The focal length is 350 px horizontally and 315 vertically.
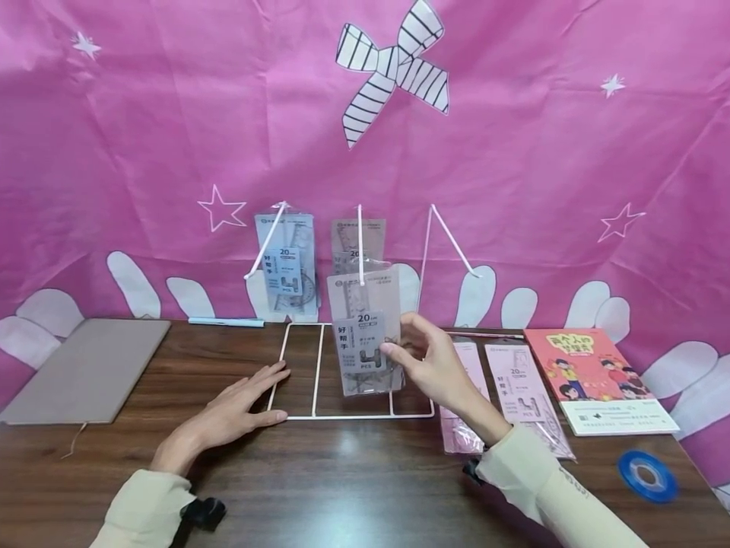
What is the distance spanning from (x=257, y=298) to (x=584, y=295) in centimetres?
61.6

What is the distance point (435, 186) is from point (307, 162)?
19.0 cm

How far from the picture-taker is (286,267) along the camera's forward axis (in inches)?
22.45

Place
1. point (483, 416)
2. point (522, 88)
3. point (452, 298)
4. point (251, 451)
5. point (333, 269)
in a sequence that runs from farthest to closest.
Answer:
point (452, 298), point (333, 269), point (251, 451), point (522, 88), point (483, 416)

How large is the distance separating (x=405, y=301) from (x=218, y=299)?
13.50 inches

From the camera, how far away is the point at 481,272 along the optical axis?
0.614 metres

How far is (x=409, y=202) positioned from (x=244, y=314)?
388 millimetres

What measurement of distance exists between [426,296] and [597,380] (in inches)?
13.31

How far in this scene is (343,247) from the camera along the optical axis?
551 mm

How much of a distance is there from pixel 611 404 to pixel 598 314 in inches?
7.95

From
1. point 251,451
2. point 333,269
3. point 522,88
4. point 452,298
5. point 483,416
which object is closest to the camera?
point 483,416

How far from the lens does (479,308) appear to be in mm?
676

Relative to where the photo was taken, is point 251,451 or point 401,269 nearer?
point 251,451

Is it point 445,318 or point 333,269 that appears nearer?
point 333,269

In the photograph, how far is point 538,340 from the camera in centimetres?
66.6

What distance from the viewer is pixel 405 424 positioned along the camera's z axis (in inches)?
20.69

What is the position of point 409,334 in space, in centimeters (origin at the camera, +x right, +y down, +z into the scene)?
(5.9, 9.0, 46.7)

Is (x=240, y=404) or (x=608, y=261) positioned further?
(x=608, y=261)

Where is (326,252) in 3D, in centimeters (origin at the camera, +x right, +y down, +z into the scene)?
(-6.2, -3.9, 57.9)

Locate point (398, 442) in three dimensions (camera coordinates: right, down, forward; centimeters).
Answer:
(4.8, 27.0, 50.2)

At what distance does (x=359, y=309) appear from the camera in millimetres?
426

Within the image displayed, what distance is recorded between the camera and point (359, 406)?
545 millimetres

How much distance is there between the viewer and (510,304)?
666mm
